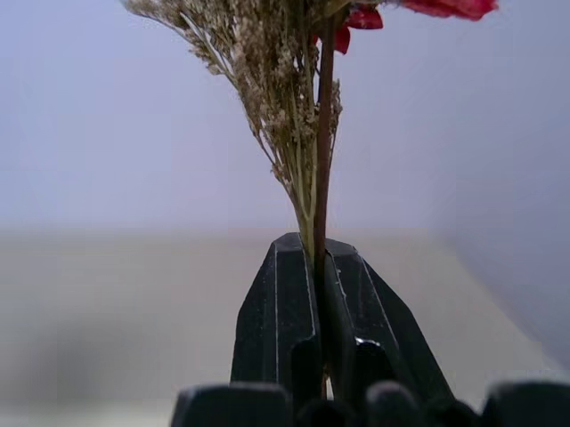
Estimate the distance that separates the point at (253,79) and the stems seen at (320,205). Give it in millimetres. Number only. 35
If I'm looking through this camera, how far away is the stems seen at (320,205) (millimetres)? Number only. 86
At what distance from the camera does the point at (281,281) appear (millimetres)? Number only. 72
